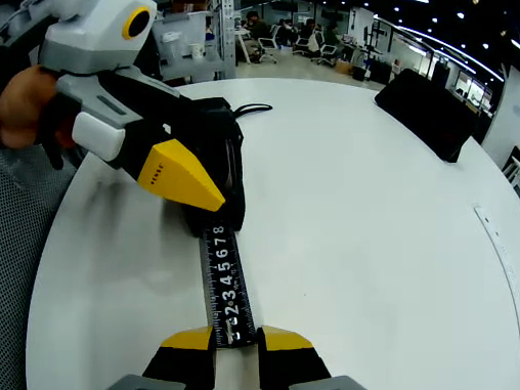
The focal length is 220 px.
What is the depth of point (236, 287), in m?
0.13
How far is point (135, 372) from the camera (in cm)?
10.7
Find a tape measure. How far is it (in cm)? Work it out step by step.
Position in the image: (225, 291)
Edges: (205, 290), (244, 281)
Span in the image = √((244 − 205)² + (290 − 281)²) = 40 px
Actual span ≈ 2.4 cm
Distance = focal length × actual span / span in the image = 220 × 2.4 / 40 = 13.2 cm
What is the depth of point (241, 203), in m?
0.15
